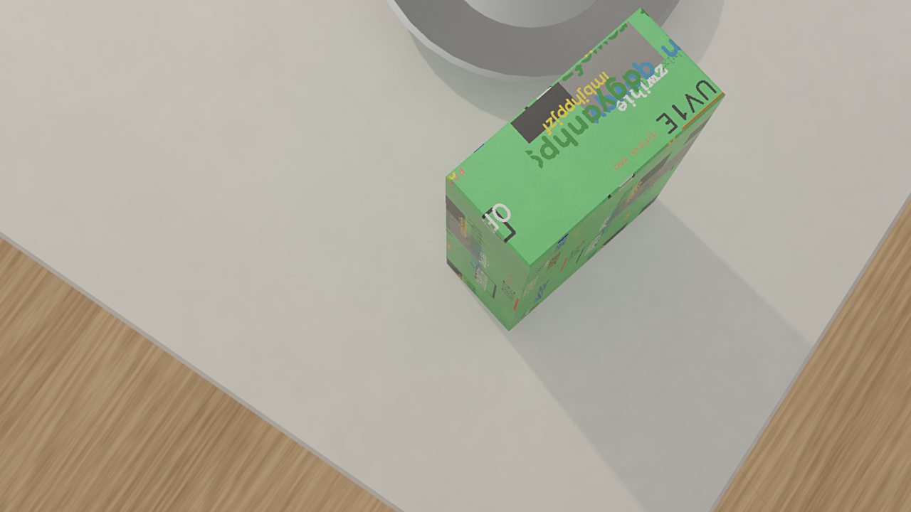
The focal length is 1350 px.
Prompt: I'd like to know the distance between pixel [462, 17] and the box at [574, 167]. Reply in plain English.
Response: Pixel [462, 17] and the box at [574, 167] sit about 0.192 m from each other.

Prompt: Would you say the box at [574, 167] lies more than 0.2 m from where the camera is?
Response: Yep

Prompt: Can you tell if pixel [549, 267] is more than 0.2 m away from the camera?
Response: Yep

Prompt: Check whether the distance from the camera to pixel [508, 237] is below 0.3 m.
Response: Nope

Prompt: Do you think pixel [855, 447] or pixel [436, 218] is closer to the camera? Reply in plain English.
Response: Between pixel [855, 447] and pixel [436, 218], the one that comes first in depth is pixel [436, 218].

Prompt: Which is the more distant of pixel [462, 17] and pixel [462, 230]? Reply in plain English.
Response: In this photo, of pixel [462, 17] and pixel [462, 230], the more distant one is pixel [462, 17].

